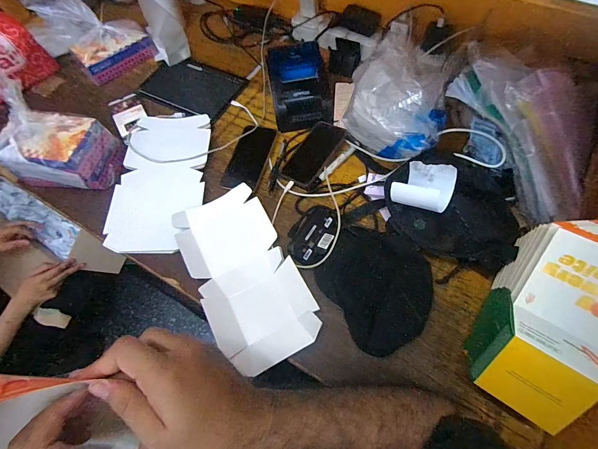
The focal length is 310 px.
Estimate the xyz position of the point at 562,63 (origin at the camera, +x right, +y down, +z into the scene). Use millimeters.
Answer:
(475, -290, 560)

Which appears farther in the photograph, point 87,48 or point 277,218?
point 87,48

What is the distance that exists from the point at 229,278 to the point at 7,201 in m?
1.011

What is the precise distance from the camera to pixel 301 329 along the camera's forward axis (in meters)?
0.505

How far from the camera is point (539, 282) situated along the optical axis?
1.217 ft

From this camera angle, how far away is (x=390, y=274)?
526 millimetres

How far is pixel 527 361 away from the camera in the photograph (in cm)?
34.5

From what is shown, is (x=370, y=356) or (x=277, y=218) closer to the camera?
(x=370, y=356)

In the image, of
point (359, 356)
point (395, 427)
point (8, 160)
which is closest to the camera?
point (395, 427)

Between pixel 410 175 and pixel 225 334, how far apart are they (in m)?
0.423

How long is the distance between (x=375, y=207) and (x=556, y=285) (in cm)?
30.9

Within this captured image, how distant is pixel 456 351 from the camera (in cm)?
48.7

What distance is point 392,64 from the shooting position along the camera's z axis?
485mm

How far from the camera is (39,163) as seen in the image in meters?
0.563

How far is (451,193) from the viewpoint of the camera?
0.515 m

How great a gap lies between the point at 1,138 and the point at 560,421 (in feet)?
3.133

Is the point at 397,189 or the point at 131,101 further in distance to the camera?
the point at 131,101

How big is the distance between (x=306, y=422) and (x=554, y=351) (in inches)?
10.82

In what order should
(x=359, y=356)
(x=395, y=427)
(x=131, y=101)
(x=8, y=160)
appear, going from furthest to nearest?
(x=131, y=101) > (x=8, y=160) > (x=359, y=356) > (x=395, y=427)

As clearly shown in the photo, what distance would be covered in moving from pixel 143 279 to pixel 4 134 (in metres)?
0.652

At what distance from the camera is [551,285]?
366 mm

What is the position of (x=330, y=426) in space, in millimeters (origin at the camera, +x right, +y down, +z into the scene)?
(30, 193, 297)

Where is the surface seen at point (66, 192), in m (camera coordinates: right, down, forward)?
(-0.489, -0.068, 0.653)
